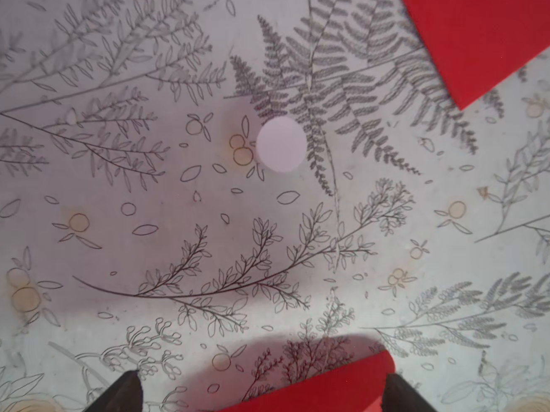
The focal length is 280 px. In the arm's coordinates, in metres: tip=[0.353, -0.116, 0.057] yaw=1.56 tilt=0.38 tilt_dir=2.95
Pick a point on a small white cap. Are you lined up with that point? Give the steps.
Small white cap: pixel (280, 138)
Where the gripper would land: (263, 326)
Gap right in the image ≈ 0.005 m
Gap up in the image ≈ 0.077 m
Image right, in the arm's axes = (cos(yaw), sin(yaw)) = (cos(1.56), sin(1.56)) = (0.011, 1.000)
Image up, in the arm's axes = (-sin(yaw), cos(yaw)) = (-1.000, 0.011)
Move = gap right · image right + gap up · image up = 0.005 · (0.011, 1.000) + 0.077 · (-1.000, 0.011) = (-0.077, 0.006) m
New position = tip + move = (0.353, -0.116) + (-0.077, 0.006) = (0.276, -0.110) m
Length of the move = √((-0.077)² + 0.006²) = 0.077 m
Lined up (within 0.02 m)? 0.077 ≥ 0.02, so no
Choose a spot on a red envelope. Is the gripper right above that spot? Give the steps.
Red envelope: pixel (489, 13)
Where the gripper would land: (263, 326)
Gap right in the image ≈ 0.099 m
Gap up in the image ≈ 0.131 m
Image right, in the arm's axes = (cos(yaw), sin(yaw)) = (cos(1.56), sin(1.56)) = (0.011, 1.000)
Image up, in the arm's axes = (-sin(yaw), cos(yaw)) = (-1.000, 0.011)
Move = gap right · image right + gap up · image up = 0.099 · (0.011, 1.000) + 0.131 · (-1.000, 0.011) = (-0.130, 0.100) m
New position = tip + move = (0.353, -0.116) + (-0.130, 0.100) = (0.223, -0.016) m
Length of the move = √((-0.130)² + 0.100²) = 0.164 m
Lined up (within 0.02 m)? 0.164 ≥ 0.02, so no
